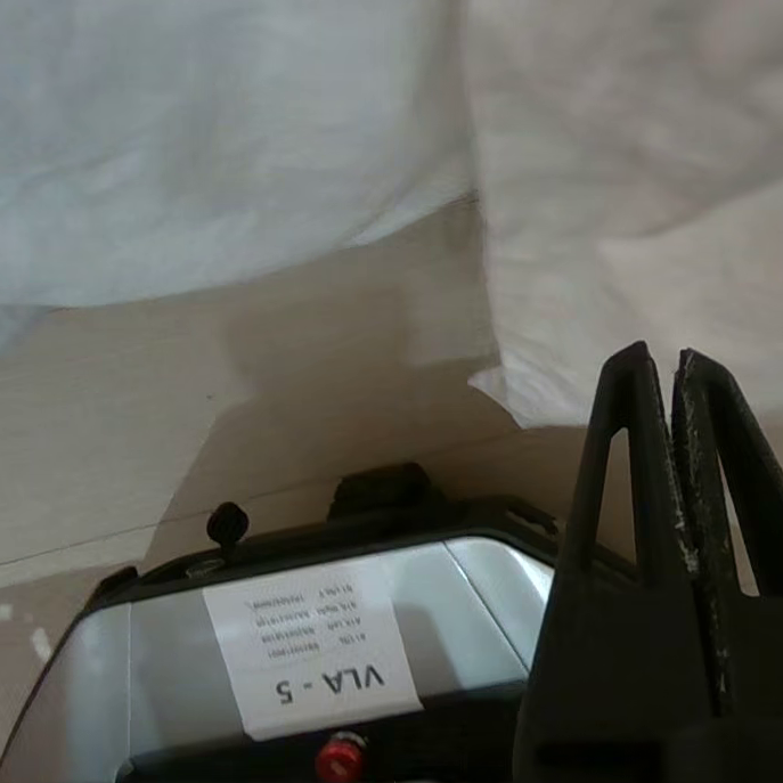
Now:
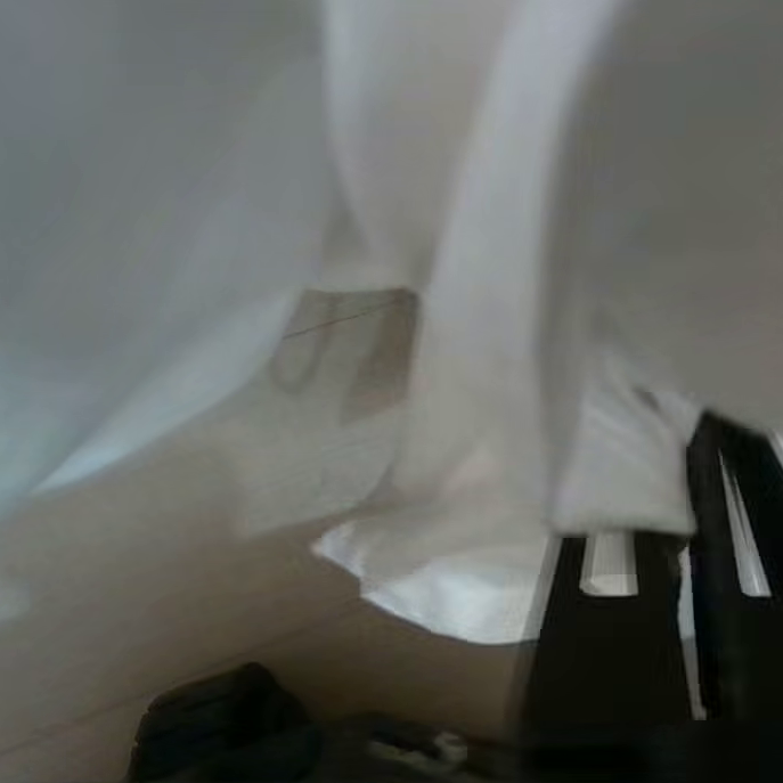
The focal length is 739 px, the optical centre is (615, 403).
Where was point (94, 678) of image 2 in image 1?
[297, 459]
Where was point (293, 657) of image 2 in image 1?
[445, 466]
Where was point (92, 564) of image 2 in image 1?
[302, 370]
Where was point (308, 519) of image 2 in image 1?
[468, 357]
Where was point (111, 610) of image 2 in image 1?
[313, 408]
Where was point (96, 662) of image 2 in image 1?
[299, 447]
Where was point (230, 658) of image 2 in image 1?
[397, 460]
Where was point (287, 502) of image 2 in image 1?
[452, 340]
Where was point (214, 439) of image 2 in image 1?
[400, 280]
